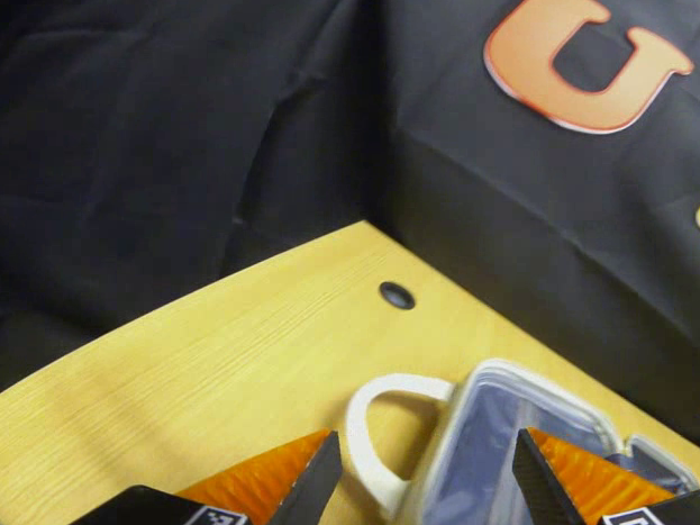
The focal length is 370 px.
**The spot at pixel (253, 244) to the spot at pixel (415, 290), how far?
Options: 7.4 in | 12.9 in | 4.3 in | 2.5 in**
12.9 in

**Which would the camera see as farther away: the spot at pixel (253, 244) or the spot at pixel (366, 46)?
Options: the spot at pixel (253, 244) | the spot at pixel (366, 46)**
the spot at pixel (253, 244)

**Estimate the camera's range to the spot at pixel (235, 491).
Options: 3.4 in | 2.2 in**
3.4 in

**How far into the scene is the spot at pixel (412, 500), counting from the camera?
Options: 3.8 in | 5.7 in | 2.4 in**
5.7 in

